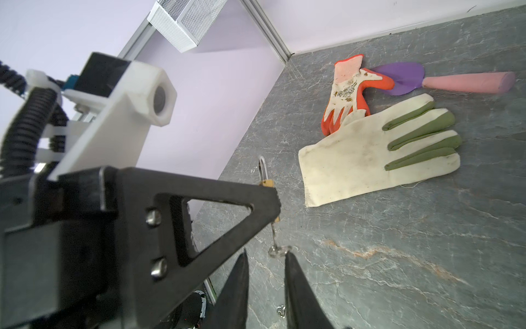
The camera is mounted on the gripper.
How far does the arm still need to advance before the fingertips are even with the white-and-green glove at <370, 159> in mm? No need to be exact. Answer: approximately 230 mm
How far to the left or right of where the gripper is pointing is the purple trowel in mm? No need to be exact. Answer: 271 mm right
Tell me the gap between the fingertips and the orange glove at <347, 91>. Give it in mm. No need to be exact. Answer: approximately 420 mm
Which way should I jog the tool to line it up with the white-and-green glove at <370, 159>, left or right? Answer: right
How far to go forward till I'm level with the purple trowel in mm? No need to be exact. Answer: approximately 318 mm
Looking through the gripper camera, what's the vertical distance between the gripper's aim line and the purple trowel in mm? No need to be exact. Answer: 56 mm up
